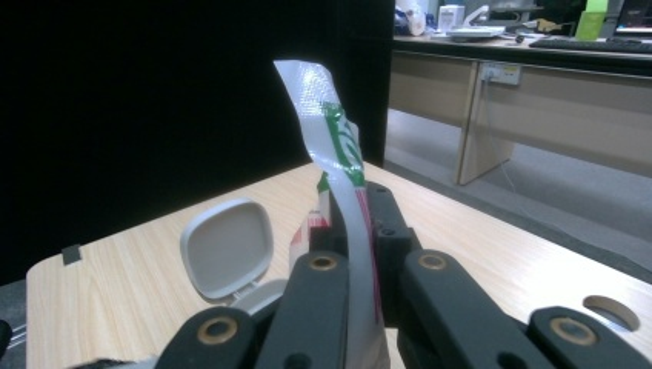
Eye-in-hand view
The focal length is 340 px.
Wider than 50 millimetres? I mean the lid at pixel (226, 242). Yes.
